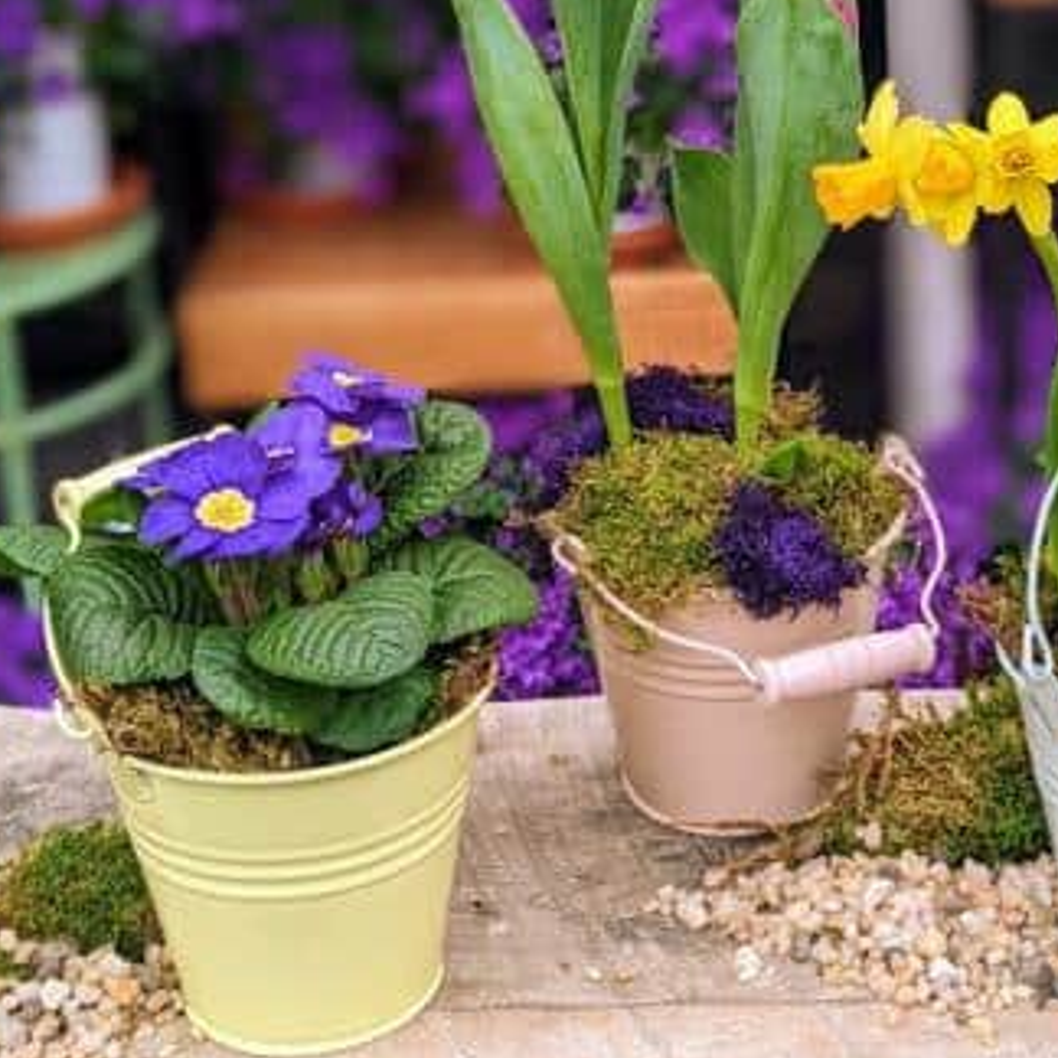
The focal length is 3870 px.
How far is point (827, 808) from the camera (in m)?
1.349
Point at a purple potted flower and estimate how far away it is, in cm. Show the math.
Position in the image: (285, 690)
Opposite edges: (292, 383), (305, 1049)
Size in pixels = √((305 - 292)² + (1049 - 383)²) = 666 px
Actual size ≈ 20.9 cm
Depth = focal length × actual size / size in pixels = 3870 × 20.9 / 666 = 121.4 cm
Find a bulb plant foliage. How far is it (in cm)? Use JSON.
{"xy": [612, 47], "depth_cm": 132.6}
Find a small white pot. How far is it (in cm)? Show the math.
Position in the image: (50, 142)
Opposite edges: (37, 217), (73, 37)
Size in pixels = √((73 - 37)² + (217 - 37)²) = 184 px
Actual size ≈ 10.2 cm
Depth = focal length × actual size / size in pixels = 3870 × 10.2 / 184 = 214.5 cm
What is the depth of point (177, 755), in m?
1.205
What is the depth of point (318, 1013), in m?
1.242
